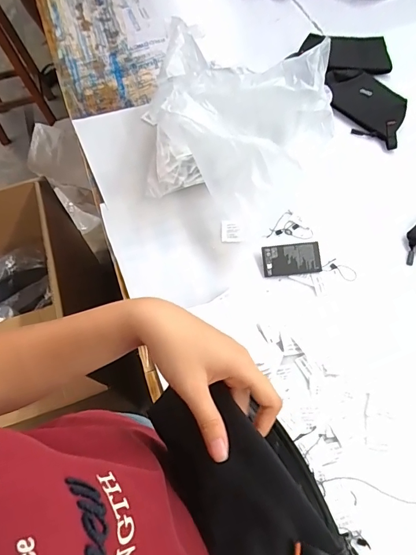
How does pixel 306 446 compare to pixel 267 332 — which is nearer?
pixel 306 446

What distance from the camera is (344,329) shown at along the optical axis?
57.7 centimetres

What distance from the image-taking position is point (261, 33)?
972 mm

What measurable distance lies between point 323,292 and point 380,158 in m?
0.313

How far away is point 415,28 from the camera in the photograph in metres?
1.059

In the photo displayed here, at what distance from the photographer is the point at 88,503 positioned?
0.198 metres

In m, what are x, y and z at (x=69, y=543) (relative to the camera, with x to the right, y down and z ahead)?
(-0.063, 0.120, 0.180)

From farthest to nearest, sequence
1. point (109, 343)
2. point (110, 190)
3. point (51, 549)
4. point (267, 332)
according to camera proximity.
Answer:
point (110, 190) → point (267, 332) → point (109, 343) → point (51, 549)

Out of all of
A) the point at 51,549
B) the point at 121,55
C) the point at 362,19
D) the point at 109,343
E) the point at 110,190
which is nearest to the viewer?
the point at 51,549

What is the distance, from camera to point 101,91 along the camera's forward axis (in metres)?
0.880

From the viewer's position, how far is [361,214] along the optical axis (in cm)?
66.3

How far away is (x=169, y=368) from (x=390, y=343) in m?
0.396

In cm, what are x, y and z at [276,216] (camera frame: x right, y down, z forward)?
(11.5, -10.2, 66.0)

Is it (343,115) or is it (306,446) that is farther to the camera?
(343,115)

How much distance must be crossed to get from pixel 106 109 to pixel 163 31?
283 millimetres

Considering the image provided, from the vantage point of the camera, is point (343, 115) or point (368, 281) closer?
point (368, 281)

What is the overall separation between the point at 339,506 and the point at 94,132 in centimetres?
77.6

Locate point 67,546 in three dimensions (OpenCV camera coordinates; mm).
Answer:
(-63, 121, 179)

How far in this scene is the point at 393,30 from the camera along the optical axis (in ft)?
3.467

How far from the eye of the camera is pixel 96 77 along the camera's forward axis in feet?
2.932

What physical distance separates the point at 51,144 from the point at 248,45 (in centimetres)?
64.1

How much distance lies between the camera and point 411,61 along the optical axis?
1.095 meters

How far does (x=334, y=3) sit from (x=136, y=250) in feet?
3.019
